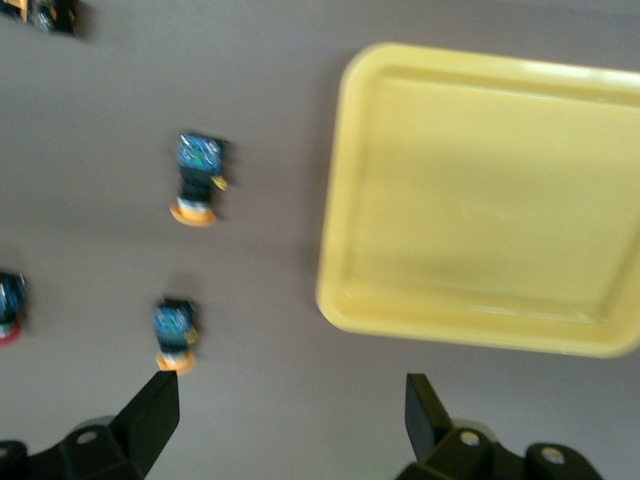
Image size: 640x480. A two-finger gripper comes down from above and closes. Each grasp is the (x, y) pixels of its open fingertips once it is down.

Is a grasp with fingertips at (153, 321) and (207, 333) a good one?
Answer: Yes

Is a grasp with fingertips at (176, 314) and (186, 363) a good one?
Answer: No

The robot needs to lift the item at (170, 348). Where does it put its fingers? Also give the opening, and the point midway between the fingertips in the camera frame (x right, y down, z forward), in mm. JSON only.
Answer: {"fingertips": [[152, 337], [211, 342]], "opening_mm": 68, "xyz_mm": [-158, 110, 433]}

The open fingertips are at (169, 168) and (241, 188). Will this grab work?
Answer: Yes

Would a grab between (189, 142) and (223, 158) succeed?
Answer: No

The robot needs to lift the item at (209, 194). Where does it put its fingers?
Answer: [[174, 173], [235, 190]]

